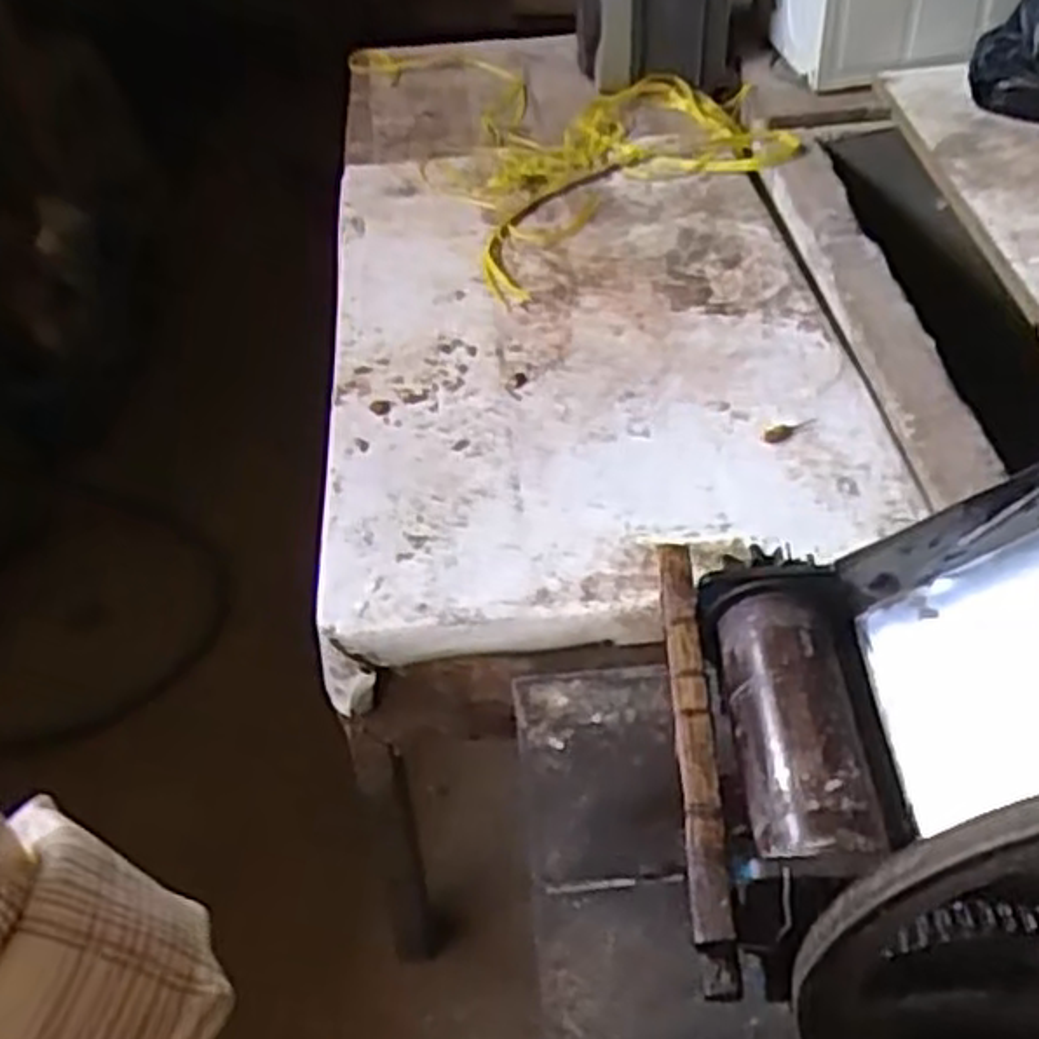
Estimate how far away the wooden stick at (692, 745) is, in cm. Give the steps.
Edges: (677, 545), (714, 946)
Physical size ≈ 19.3 cm
Apparent size = √((714 − 677)² + (946 − 545)²) = 403 px
Focal length ≈ 1090 px
Depth = focal length × physical size / apparent size = 1090 × 19.3 / 403 = 52.2 cm
